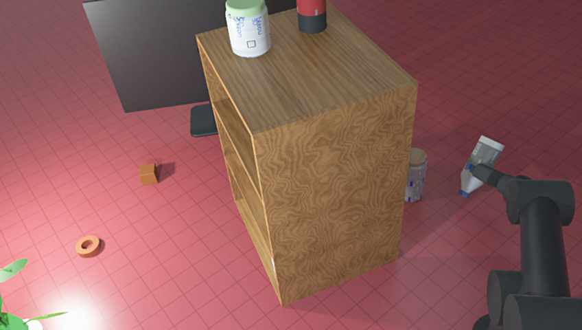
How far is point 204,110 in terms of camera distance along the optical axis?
1724 millimetres

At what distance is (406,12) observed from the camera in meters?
2.142

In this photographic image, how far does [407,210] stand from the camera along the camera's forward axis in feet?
4.393

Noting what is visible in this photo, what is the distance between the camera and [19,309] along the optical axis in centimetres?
120.8

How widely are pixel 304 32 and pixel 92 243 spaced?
81.0 centimetres

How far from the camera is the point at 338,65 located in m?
0.923

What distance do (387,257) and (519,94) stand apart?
0.848m

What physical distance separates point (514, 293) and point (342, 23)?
0.617 m

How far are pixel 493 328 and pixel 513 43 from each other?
129.4 centimetres

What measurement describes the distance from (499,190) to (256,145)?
66.7 cm

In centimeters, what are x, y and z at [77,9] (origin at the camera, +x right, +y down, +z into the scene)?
(-104.5, -75.9, 242.0)

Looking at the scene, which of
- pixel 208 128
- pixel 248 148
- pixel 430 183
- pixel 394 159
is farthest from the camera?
pixel 208 128

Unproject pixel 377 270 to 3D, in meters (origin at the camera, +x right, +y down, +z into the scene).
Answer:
(0.211, 0.258, 1.208)

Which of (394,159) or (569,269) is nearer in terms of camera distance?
(394,159)

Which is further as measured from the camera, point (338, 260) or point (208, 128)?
point (208, 128)

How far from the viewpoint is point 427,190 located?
4.545ft

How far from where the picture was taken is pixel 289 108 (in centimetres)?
83.8

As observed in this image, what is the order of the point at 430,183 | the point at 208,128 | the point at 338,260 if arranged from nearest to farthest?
the point at 338,260
the point at 430,183
the point at 208,128

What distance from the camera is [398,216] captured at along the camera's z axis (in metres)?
1.106

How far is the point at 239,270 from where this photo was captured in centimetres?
124.0

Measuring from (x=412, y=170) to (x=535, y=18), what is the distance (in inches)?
46.74

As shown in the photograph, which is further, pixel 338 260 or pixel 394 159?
pixel 338 260

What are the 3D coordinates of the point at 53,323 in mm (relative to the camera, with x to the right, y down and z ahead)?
(-563, 376, 1173)
